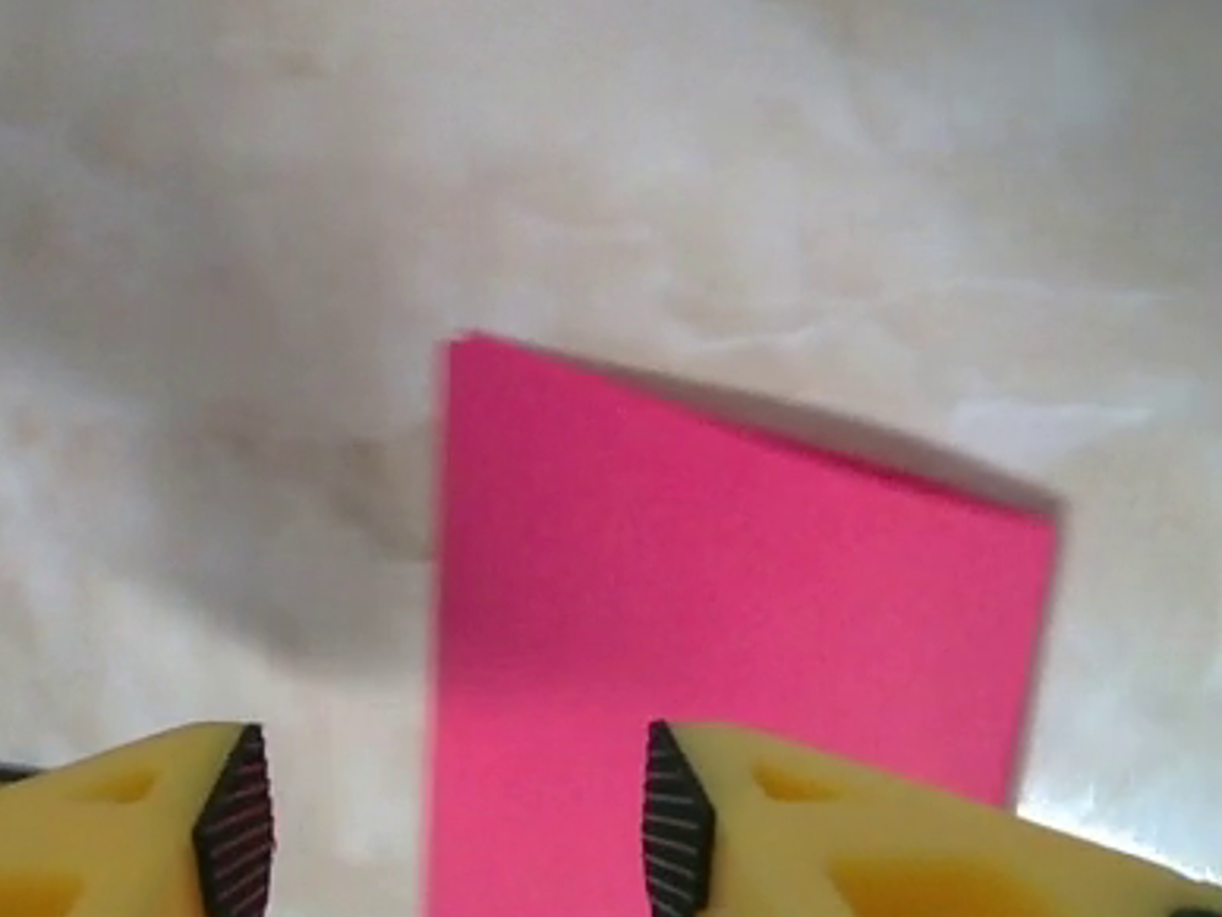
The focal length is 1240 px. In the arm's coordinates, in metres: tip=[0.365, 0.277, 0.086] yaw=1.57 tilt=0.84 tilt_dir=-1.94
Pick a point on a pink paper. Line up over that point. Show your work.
Pink paper: at (650, 559)
Going straight down, the gripper lands at: (926, 526)
Error right in the picture: about -0.040 m
Error up in the picture: about -0.015 m
Picture right, in the arm's axes = (cos(yaw), sin(yaw)) = (cos(1.57), sin(1.57)) = (0.001, 1.000)
Picture up, in the arm's axes = (-sin(yaw), cos(yaw)) = (-1.000, 0.001)
Move = error right * picture right + error up * picture up = -0.040 * (0.001, 1.000) + (-0.015) * (-1.000, 0.001) = (0.015, -0.040) m
Target = tip + move = (0.365, 0.277) + (0.015, -0.040) = (0.380, 0.237) m
Length of the move = sqrt(0.015^2 + (-0.040)^2) = 0.043 m
Lined up to begin with (within 0.02 m)? 0.043 >= 0.02, so no
